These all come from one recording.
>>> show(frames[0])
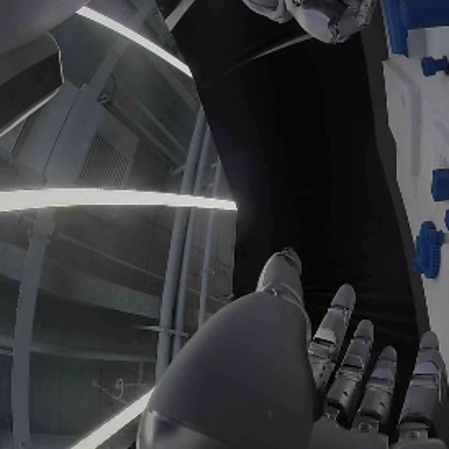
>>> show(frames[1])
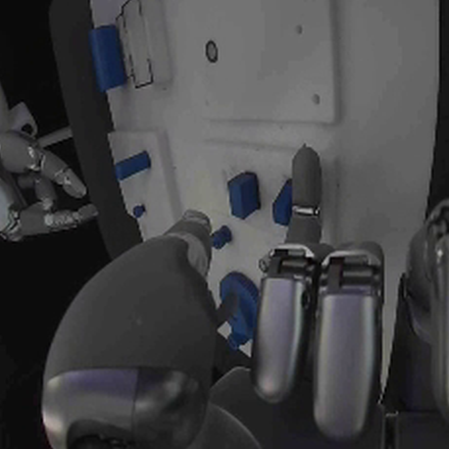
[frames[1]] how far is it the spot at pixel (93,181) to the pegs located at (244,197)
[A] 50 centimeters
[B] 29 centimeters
[A] 50 centimeters
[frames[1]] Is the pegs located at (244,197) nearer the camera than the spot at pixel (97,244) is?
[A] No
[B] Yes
[B] Yes
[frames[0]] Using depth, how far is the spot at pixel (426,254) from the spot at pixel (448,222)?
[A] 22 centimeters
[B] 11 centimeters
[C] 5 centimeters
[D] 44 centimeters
[B] 11 centimeters
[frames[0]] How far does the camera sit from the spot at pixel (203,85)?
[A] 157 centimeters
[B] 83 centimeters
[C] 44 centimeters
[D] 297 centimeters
[A] 157 centimeters
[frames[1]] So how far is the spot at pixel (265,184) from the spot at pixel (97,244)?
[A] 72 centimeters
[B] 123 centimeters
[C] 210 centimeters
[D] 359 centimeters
[B] 123 centimeters
